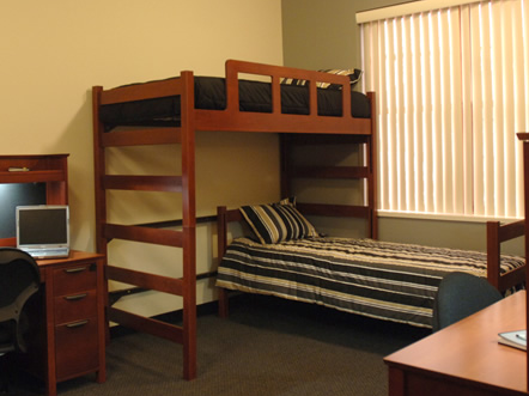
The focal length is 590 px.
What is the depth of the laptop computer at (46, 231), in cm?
320.7
